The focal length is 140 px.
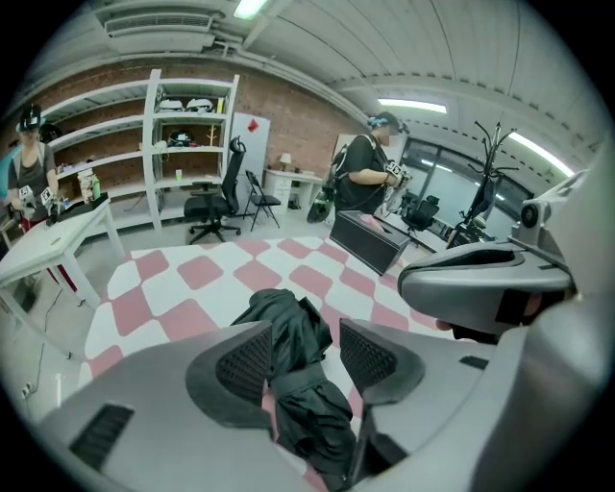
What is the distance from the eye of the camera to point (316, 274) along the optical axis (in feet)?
1.051

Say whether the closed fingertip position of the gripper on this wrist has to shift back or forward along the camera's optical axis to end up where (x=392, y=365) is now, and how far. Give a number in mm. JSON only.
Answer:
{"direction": "back", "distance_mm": 54}

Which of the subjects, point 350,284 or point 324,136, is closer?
point 350,284

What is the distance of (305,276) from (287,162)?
3.086 meters

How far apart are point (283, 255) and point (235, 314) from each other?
0.601 feet

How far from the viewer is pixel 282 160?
8.970 ft

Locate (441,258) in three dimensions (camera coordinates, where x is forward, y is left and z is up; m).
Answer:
(0.085, -0.100, -0.009)

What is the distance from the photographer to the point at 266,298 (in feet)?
0.557

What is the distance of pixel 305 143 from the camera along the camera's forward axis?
289.4cm

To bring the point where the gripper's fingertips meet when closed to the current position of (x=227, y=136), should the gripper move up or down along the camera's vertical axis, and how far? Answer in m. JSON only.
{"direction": "up", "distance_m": 1.523}

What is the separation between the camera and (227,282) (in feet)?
0.807

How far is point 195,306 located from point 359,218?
1.470 ft

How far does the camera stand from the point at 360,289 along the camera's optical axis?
308 mm

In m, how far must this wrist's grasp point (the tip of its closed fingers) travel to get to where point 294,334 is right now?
0.041

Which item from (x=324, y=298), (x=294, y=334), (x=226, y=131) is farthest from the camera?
(x=226, y=131)

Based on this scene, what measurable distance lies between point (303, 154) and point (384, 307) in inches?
140.42

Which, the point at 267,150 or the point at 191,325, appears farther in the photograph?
the point at 267,150

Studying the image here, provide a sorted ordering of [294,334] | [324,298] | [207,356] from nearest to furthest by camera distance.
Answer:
[207,356], [294,334], [324,298]

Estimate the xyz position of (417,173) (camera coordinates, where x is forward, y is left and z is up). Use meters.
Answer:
(3.129, -3.014, 2.003)

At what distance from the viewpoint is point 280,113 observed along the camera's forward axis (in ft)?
7.370

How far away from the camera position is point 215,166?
83.81 inches

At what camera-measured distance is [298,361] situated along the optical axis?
0.114 m

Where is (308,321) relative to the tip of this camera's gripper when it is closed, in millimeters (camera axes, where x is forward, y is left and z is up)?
(36, 5, -27)

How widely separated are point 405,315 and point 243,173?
97.92 inches

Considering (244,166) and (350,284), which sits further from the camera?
(244,166)

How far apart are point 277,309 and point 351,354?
8.8cm

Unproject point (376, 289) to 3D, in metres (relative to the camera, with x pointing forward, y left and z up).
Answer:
(0.317, -0.165, -0.101)
